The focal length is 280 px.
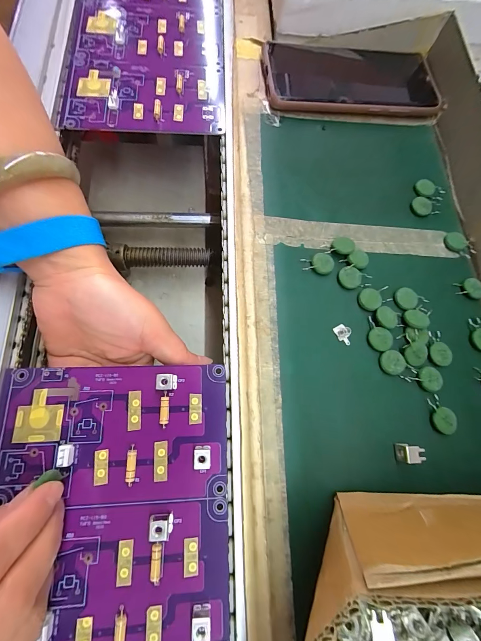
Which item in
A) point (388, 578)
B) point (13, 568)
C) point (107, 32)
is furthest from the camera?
point (107, 32)

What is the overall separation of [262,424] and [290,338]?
0.060 meters

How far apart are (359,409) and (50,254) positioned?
0.729 ft

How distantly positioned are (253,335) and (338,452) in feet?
0.300

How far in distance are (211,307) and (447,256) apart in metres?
0.226

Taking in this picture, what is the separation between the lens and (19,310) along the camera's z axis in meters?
0.199

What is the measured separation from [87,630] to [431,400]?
9.66 inches

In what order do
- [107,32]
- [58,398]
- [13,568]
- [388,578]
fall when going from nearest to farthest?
[388,578], [13,568], [58,398], [107,32]

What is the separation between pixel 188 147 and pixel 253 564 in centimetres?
44.2

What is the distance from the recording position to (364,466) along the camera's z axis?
176 millimetres

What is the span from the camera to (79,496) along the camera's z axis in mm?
168

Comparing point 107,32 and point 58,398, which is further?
point 107,32

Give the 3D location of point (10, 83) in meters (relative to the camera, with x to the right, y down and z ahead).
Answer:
(-0.131, -0.135, 0.158)

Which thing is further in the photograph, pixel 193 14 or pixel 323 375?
pixel 193 14

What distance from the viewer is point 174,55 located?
0.920 feet

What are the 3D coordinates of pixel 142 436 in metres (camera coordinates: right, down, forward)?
(-0.064, 0.075, 0.180)

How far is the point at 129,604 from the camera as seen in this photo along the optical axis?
6.15 inches

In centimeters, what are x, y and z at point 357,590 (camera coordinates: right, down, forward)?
(4.3, 10.0, 10.3)

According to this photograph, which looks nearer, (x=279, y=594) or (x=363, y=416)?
(x=279, y=594)

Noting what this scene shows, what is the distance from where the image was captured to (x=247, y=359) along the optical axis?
7.33 inches

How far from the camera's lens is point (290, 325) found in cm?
19.7

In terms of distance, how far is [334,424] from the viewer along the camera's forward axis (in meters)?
0.183

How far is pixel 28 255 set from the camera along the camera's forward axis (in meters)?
0.167
